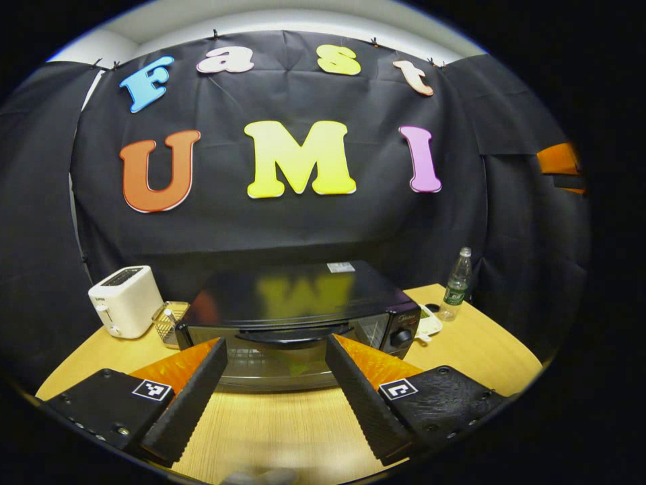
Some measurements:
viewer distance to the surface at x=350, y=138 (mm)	638
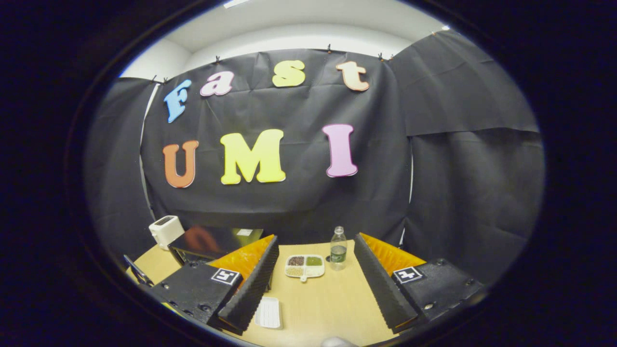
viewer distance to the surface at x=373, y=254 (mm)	98
